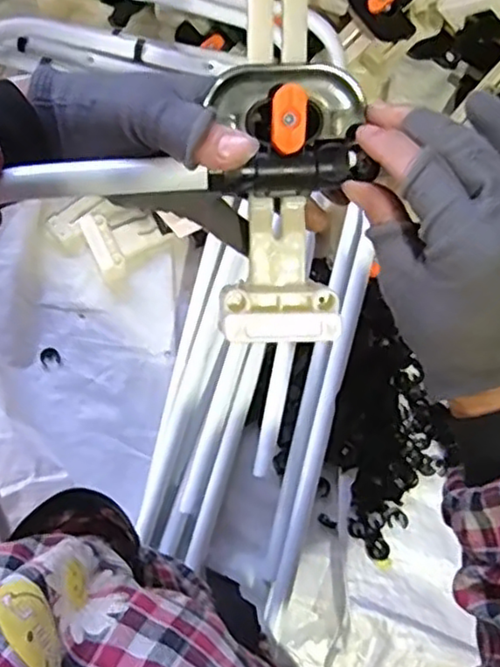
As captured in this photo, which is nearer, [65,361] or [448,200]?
[448,200]

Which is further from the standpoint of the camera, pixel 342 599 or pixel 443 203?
pixel 342 599

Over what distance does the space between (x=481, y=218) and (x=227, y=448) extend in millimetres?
386

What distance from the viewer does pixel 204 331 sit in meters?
0.618

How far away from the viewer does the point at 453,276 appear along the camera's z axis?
0.937 feet

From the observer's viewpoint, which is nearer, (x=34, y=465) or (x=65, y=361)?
(x=34, y=465)

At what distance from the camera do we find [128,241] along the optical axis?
27.34 inches

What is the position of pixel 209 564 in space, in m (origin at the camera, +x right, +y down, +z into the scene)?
(-0.039, 0.218, 0.620)

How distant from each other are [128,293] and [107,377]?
0.094 meters

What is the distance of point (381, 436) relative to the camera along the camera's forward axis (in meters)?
0.655

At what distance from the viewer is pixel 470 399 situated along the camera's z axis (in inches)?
12.58

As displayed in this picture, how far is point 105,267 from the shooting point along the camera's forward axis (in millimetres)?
678

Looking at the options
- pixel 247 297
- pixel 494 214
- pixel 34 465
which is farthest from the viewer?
pixel 34 465

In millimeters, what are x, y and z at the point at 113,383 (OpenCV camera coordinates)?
(-138, 50, 665)

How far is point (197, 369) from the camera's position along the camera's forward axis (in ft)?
2.022

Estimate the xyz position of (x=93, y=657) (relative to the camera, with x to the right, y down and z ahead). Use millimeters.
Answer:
(-55, 114, 230)

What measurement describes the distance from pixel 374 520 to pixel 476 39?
21.90 inches

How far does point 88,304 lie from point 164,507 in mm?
224

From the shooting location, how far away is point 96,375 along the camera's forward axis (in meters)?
0.665

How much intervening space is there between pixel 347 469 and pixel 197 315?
20.8 cm

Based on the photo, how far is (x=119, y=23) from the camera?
0.758m

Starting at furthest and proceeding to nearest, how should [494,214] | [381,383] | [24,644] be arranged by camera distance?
[381,383], [494,214], [24,644]
